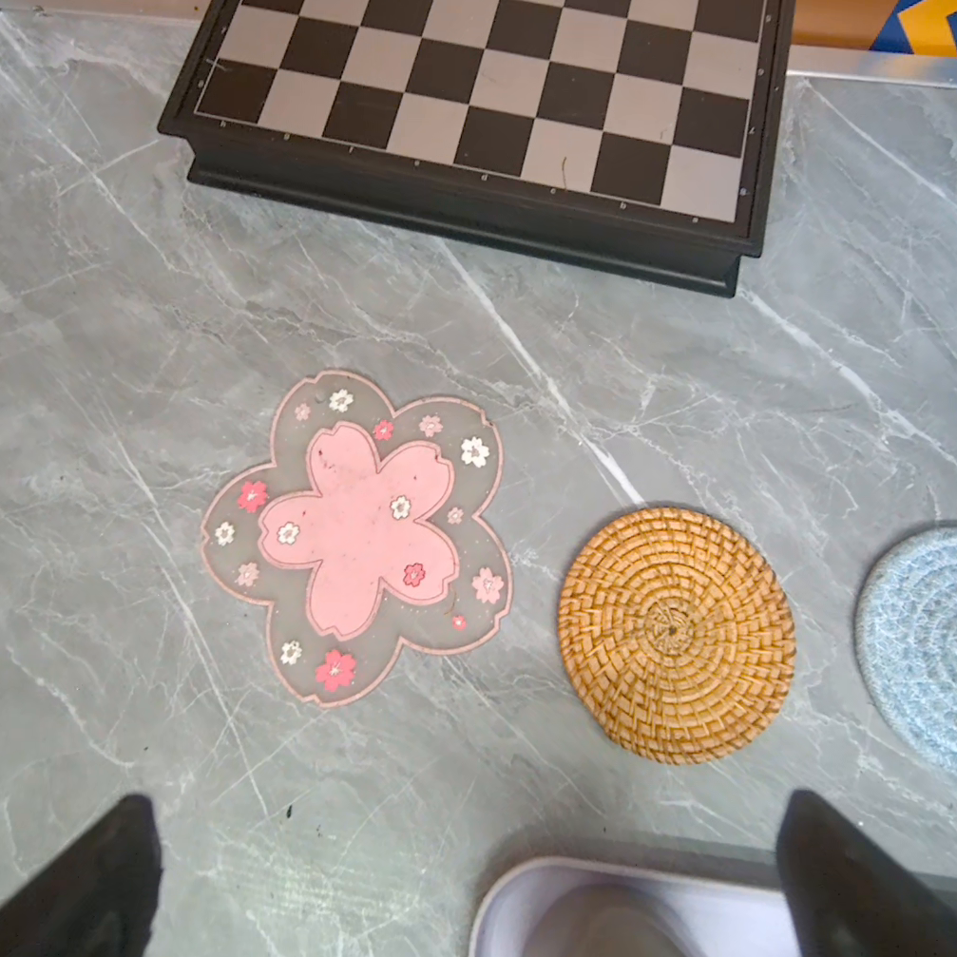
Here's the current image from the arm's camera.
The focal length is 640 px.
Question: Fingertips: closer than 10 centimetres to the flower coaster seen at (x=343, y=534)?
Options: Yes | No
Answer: No

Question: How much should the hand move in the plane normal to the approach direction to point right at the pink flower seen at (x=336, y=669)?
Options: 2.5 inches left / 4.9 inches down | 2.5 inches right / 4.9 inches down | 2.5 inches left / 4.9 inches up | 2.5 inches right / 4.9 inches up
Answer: 2.5 inches left / 4.9 inches down

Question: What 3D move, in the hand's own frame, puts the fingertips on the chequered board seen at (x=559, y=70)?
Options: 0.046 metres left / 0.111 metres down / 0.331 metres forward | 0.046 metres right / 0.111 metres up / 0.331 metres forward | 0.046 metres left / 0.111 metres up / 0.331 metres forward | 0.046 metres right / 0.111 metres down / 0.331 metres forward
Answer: 0.046 metres right / 0.111 metres up / 0.331 metres forward

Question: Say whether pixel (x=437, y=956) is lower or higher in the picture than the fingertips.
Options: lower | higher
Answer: lower

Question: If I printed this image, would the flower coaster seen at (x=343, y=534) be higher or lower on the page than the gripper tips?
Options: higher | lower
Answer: higher

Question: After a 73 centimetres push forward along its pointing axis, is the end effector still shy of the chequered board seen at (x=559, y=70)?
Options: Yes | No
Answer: No

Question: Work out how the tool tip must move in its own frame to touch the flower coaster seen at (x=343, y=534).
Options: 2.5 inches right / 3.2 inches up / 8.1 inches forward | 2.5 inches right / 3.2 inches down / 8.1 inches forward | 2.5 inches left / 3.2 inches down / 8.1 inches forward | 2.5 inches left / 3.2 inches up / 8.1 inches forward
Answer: 2.5 inches left / 3.2 inches down / 8.1 inches forward

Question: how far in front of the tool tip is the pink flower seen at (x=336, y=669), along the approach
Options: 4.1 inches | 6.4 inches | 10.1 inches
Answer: 6.4 inches

